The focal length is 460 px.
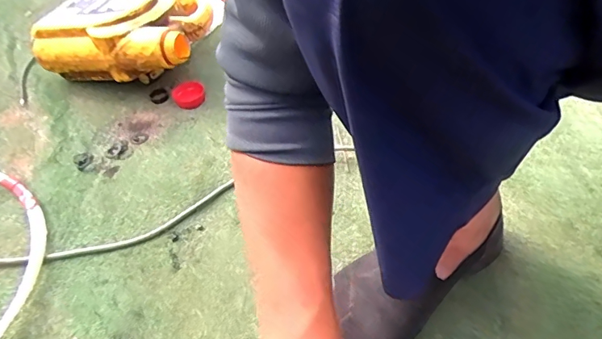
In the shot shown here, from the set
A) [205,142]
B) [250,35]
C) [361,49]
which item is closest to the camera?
[361,49]

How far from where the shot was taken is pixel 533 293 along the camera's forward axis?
50.5cm

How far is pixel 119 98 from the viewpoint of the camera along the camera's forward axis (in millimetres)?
817

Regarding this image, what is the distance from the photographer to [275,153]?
1.086ft

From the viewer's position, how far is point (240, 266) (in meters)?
0.55

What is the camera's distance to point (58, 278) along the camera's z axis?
56.7cm

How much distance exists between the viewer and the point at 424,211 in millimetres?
328

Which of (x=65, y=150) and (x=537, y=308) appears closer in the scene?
(x=537, y=308)

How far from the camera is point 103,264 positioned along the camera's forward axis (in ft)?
1.87

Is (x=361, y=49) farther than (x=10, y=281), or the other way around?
(x=10, y=281)

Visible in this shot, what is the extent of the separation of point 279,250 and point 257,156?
0.224 ft

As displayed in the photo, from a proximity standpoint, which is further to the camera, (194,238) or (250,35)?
(194,238)

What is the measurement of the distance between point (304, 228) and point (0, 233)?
0.50m

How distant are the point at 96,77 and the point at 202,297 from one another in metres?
0.50

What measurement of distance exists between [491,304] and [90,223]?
50.6 centimetres

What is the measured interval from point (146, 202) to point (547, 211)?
0.53m

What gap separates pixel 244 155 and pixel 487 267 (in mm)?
340

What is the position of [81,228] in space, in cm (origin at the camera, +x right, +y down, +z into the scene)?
(-29.1, 7.8, 61.7)

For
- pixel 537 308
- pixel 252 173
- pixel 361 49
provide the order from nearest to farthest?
pixel 361 49 < pixel 252 173 < pixel 537 308

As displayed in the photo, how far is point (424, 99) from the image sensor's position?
0.22m

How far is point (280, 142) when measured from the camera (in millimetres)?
331

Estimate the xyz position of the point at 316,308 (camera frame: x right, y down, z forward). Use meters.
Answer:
(0.011, 0.098, 0.328)

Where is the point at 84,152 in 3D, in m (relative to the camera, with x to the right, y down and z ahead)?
(-0.333, -0.025, 0.714)
